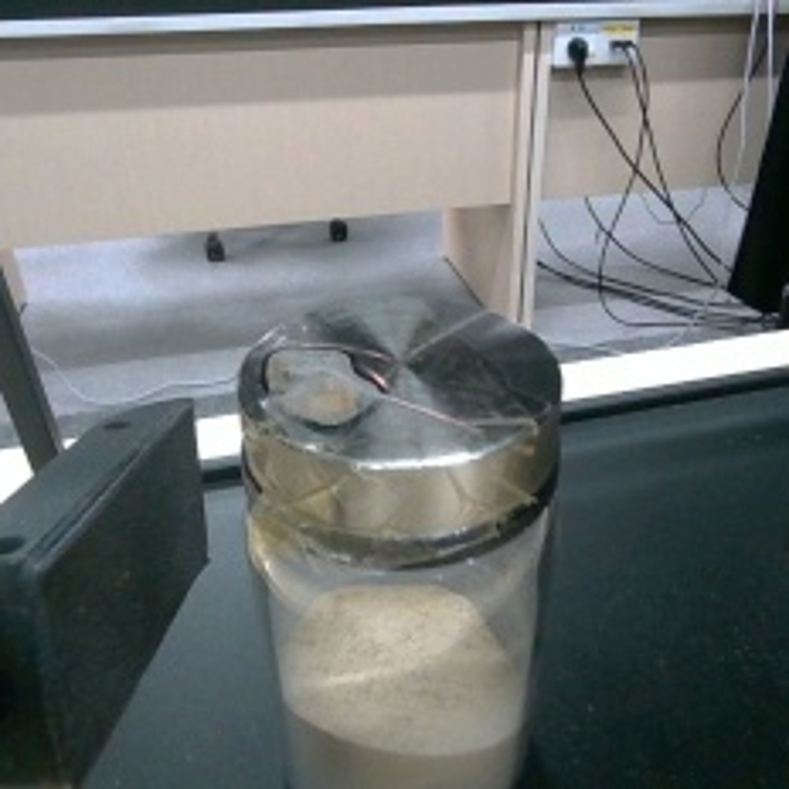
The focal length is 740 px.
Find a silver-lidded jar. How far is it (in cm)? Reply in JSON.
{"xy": [396, 389], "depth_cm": 11.6}
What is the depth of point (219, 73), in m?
1.278
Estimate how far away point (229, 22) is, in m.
1.228
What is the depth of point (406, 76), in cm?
136.1
